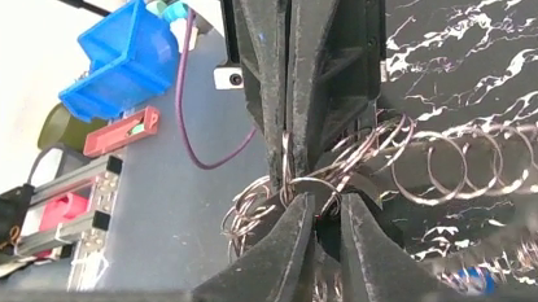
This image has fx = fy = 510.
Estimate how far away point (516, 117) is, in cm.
52.1
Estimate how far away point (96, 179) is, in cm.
94.3
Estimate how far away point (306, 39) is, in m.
0.172
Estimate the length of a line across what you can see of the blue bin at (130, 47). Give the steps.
Physical span ≈ 24.3 cm
Edges: (63, 101), (170, 32)
Span in the image = √((170 - 63)² + (101 - 32)²) = 127 px
